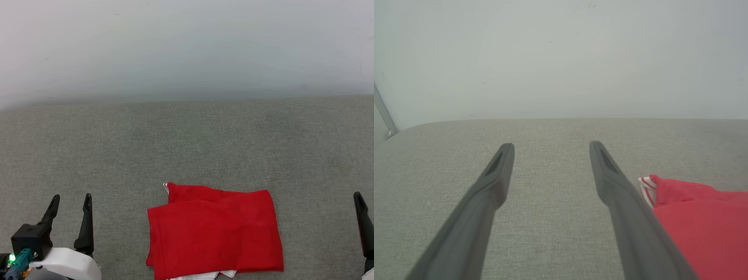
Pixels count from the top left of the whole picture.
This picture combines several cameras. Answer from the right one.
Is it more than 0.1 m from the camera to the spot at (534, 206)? yes
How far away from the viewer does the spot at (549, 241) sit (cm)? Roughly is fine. approx. 22 cm
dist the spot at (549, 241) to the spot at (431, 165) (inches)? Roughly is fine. approx. 10 in
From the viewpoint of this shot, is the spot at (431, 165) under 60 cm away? yes
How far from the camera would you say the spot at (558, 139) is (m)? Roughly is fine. approx. 0.39 m
